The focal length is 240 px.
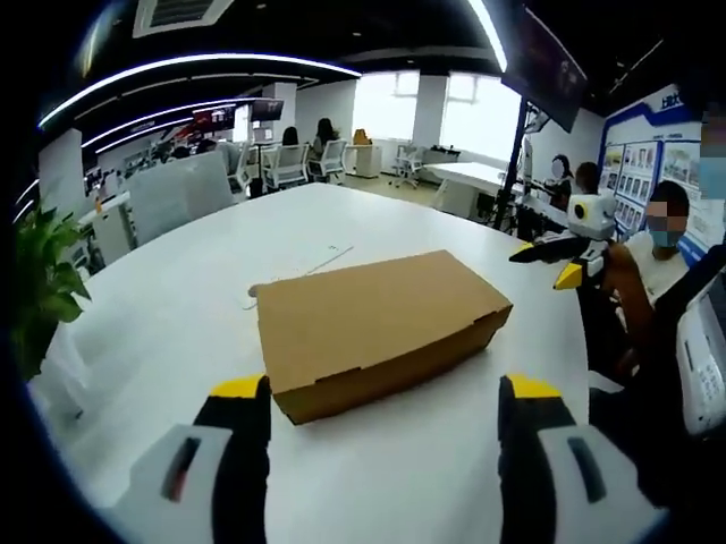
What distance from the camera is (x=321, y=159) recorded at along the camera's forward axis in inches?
118.81

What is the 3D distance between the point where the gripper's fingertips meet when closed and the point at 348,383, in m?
0.096

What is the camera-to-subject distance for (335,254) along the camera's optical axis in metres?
0.539

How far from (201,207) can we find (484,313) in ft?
3.343

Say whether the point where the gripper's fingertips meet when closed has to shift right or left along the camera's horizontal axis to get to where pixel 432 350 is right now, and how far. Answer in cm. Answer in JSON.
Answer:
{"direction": "right", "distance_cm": 6.0}

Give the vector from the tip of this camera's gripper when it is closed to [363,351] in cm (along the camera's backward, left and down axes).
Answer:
(-8.7, 1.2, 2.1)

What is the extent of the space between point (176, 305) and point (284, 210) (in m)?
0.533

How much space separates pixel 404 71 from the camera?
3.805m

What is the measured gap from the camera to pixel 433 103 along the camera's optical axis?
3927 millimetres

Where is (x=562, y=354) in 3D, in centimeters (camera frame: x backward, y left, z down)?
(-32.4, -33.8, 14.6)

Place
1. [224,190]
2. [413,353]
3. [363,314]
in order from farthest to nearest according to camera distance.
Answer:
[224,190]
[363,314]
[413,353]

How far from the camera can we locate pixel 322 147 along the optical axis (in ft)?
9.921

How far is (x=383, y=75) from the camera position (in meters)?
4.040

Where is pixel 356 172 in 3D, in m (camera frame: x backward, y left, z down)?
(-4.611, 0.465, -2.135)

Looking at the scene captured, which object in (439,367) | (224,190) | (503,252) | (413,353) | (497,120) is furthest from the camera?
(497,120)

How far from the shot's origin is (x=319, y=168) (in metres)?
3.110

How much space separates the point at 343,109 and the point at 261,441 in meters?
6.313

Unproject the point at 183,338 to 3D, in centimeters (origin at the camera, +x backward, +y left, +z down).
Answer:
(-28.2, 32.3, 10.4)

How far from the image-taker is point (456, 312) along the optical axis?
0.266 m

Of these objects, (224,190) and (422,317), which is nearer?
(422,317)

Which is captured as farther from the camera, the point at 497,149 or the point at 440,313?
the point at 497,149

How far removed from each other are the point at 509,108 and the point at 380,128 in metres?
2.906

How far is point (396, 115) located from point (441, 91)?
1.180 metres

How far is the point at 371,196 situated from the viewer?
3.197 ft

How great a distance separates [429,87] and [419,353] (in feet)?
18.032

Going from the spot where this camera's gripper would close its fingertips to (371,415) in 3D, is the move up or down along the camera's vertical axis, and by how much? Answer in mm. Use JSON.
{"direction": "down", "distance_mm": 114}

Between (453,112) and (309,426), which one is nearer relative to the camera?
(309,426)
